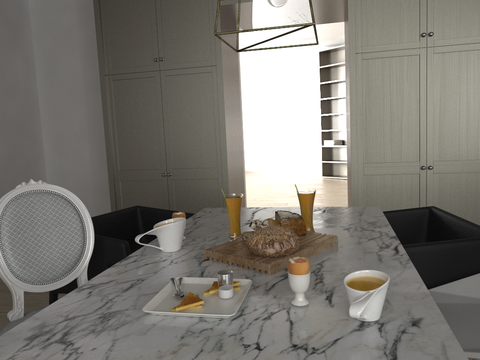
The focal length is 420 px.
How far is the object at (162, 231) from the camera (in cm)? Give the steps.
Opposite edges: (135, 238), (185, 238)
Real span ~ 16.6 cm
Span in pixels = 185 - 135 = 50 px
Distance from the camera = focal length * real span / span in pixels = 420 * 16.6 / 50 = 139.4 cm
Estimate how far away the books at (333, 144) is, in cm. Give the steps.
Opposite edges: (322, 145), (342, 144)
Real span ~ 37.8 cm
Span in pixels = sqrt((342 - 322)**2 + (145 - 144)**2) = 20 px
Distance from the camera = focal length * real span / span in pixels = 420 * 37.8 / 20 = 793.8 cm
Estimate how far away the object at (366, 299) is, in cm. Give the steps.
Opposite edges: (366, 269), (366, 321)
Real span ~ 10.1 cm
Span in pixels = 321 - 269 = 52 px
Distance from the camera = focal length * real span / span in pixels = 420 * 10.1 / 52 = 81.6 cm
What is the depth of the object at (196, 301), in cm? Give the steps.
Opposite edges: (171, 310), (239, 281)
Real span ~ 17.1 cm
Span in pixels = sqrt((239 - 171)**2 + (310 - 281)**2) = 74 px
Distance from the camera = focal length * real span / span in pixels = 420 * 17.1 / 74 = 97.1 cm
